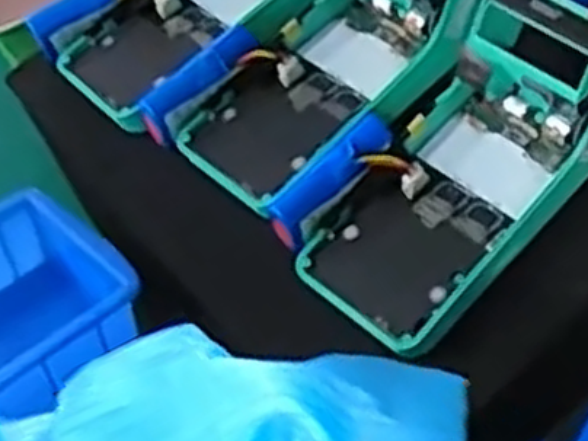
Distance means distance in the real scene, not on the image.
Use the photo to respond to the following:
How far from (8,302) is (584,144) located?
318 millimetres

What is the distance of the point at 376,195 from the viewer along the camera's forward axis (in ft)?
1.57

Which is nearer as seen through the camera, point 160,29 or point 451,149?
point 451,149

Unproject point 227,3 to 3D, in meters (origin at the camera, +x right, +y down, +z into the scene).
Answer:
(-0.037, -0.127, 0.610)

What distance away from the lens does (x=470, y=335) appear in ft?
1.47

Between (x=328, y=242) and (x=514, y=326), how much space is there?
9.3 cm

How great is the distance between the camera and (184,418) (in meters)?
0.25

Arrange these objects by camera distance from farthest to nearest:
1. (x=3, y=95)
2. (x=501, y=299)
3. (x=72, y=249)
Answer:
(x=3, y=95), (x=72, y=249), (x=501, y=299)

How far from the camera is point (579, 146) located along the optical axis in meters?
0.45

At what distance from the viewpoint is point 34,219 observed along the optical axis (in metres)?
0.56

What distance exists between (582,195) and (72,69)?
11.41 inches

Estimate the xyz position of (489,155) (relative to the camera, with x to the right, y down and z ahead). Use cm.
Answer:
(9.4, -3.1, 48.4)

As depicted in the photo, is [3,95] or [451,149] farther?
[3,95]

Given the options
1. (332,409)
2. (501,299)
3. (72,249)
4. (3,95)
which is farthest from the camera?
(3,95)

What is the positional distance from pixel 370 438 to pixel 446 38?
303 millimetres

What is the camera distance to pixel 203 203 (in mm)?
549

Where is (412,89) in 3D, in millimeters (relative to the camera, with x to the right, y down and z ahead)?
(60, -66, 511)

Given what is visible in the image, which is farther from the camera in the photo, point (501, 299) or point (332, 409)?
point (501, 299)

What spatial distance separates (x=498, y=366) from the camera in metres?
0.44

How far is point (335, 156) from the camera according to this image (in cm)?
47.5

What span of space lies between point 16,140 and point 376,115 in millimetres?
427

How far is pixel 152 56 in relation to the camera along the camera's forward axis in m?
0.59
